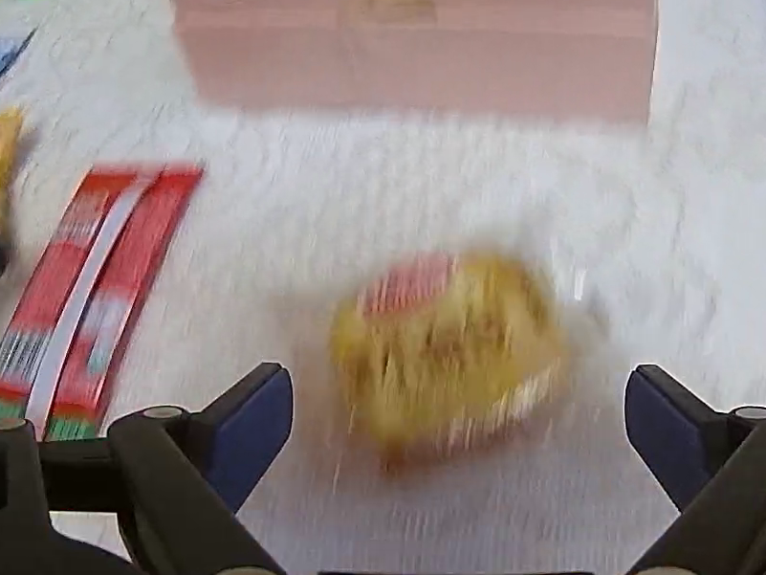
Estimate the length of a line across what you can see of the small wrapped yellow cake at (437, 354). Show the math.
Physical span ≈ 6.6 cm
Edge pixels: (339, 388), (557, 315)
Span in pixels = √((557 − 339)² + (388 − 315)²) = 230 px
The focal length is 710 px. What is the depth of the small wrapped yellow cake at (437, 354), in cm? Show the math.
Depth = focal length × physical span ÷ span in pixels = 710 × 6.6 ÷ 230 = 20.4 cm
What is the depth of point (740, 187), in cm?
26.0
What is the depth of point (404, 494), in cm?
19.9
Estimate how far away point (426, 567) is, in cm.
18.3
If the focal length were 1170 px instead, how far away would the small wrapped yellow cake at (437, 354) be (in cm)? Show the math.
Depth = focal length × physical span ÷ span in pixels = 1170 × 6.6 ÷ 230 = 33.6 cm
